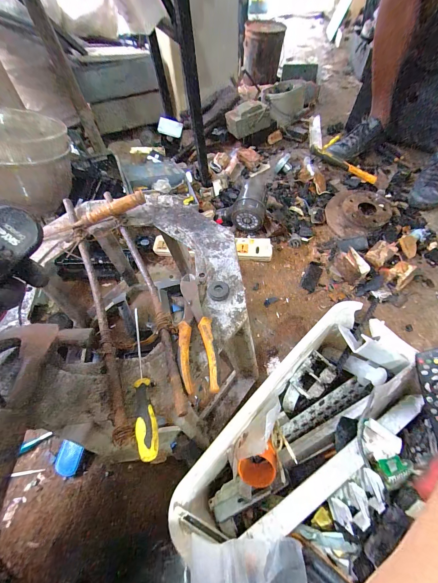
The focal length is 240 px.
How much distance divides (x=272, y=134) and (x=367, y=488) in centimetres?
128.3

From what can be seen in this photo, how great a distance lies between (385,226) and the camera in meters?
0.812

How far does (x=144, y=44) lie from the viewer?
903mm

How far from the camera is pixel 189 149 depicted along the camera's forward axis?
1103mm

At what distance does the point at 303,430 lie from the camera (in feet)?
1.467

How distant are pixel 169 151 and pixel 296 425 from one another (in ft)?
3.677

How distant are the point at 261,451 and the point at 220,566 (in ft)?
0.445

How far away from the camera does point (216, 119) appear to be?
1.131 meters

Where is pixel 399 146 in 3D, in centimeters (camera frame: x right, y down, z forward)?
(75.6, -60.9, 102.2)

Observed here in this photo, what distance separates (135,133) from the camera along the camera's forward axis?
1174 millimetres

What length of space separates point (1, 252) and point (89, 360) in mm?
169

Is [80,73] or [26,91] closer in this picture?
[80,73]

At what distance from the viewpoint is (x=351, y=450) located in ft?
1.291

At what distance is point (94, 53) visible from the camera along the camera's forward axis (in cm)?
91.7

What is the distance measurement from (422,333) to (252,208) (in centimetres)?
58.6

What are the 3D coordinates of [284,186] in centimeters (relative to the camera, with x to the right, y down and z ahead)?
(25.7, -41.6, 96.2)

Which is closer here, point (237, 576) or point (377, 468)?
point (237, 576)

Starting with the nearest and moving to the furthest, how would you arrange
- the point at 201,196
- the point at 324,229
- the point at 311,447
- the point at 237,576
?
1. the point at 237,576
2. the point at 311,447
3. the point at 324,229
4. the point at 201,196

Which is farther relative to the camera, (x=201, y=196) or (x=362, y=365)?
(x=201, y=196)

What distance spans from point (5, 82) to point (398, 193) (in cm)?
144.3

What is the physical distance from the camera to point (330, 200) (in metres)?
0.913

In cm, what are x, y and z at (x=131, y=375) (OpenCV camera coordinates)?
(-11.3, 10.9, 31.5)

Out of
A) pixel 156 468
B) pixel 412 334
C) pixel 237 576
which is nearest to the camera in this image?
pixel 237 576
